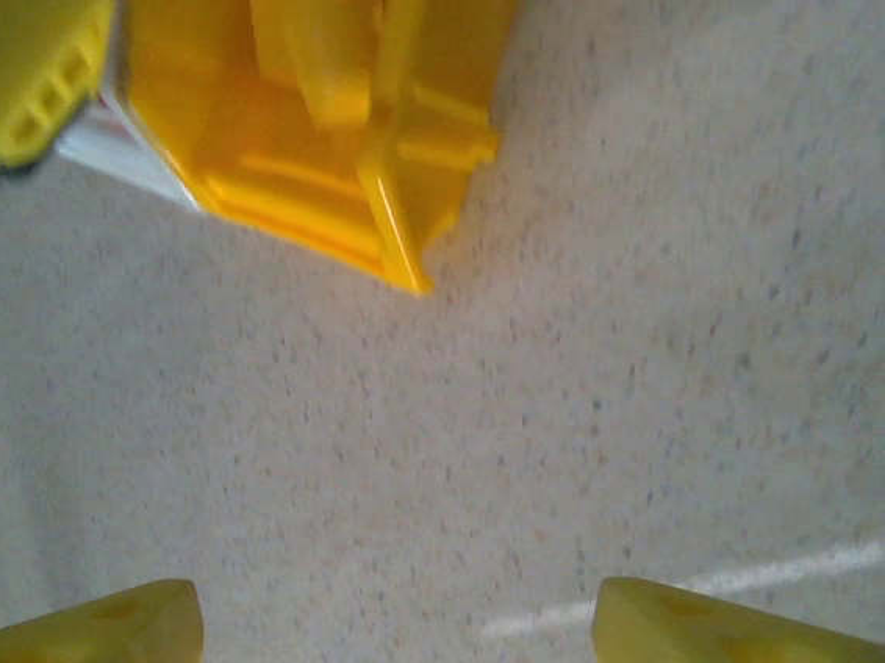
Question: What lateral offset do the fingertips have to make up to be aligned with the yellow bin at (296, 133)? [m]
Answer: I'd say 0.043 meters left.

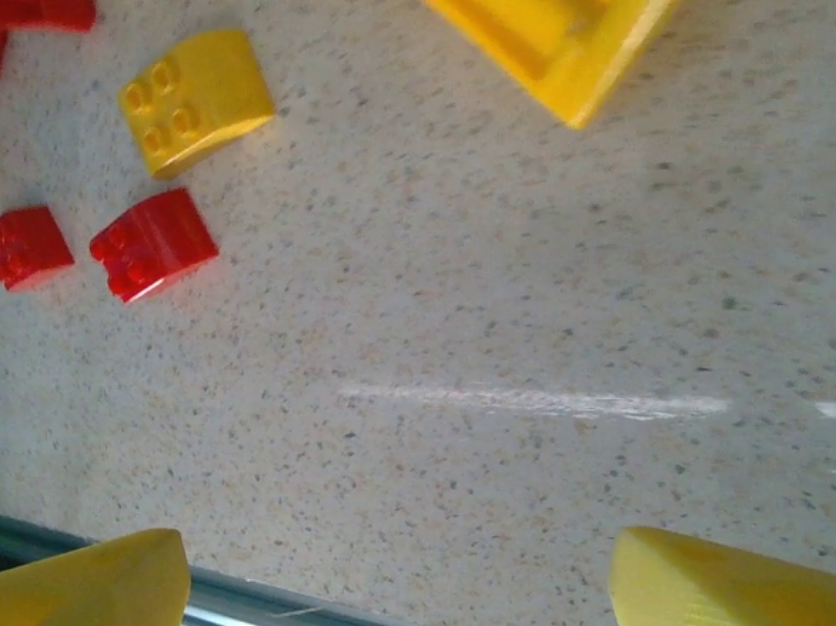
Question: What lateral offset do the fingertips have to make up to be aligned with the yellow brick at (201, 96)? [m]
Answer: I'd say 0.067 meters left.

